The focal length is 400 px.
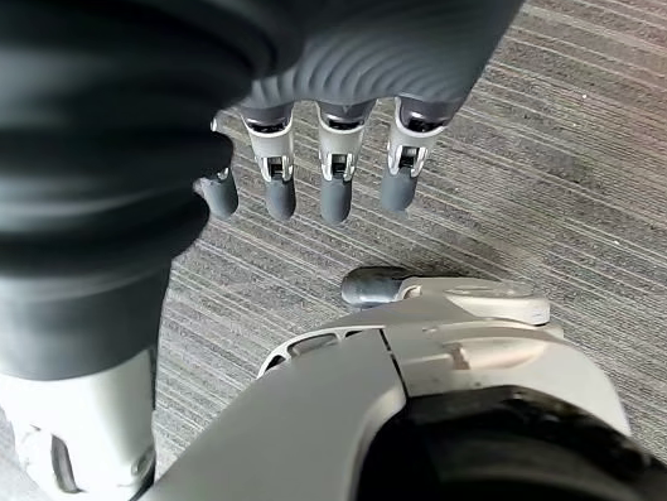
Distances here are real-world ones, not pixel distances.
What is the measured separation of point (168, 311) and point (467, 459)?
67.1cm

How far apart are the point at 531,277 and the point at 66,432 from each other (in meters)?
0.588

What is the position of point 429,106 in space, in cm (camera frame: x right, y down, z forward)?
(3.0, -4.5, 12.9)

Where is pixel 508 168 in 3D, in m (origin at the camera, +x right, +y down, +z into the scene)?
(0.233, -0.109, 0.557)

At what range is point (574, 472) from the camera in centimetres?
10.3

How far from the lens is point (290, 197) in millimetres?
170

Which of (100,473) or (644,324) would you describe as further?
(644,324)

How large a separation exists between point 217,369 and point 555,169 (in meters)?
0.583

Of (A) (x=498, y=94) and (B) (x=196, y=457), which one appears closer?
(B) (x=196, y=457)

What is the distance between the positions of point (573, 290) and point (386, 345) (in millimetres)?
538

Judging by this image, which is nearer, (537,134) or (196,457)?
(196,457)

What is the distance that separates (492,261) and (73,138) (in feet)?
1.903

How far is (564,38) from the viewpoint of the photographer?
0.540 meters

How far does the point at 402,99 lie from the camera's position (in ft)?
0.430

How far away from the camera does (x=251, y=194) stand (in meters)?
0.622

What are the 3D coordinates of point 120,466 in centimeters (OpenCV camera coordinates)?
(-3.5, 3.6, 6.2)

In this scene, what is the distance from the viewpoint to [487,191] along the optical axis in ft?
1.847

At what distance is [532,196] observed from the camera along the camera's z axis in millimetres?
554

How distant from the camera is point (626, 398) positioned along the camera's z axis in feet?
1.792

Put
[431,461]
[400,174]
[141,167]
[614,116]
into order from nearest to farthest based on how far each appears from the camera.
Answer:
1. [141,167]
2. [431,461]
3. [400,174]
4. [614,116]

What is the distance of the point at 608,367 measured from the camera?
1.800 ft

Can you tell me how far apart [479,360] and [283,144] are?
0.092 m

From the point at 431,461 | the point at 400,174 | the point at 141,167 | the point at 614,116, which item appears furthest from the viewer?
the point at 614,116
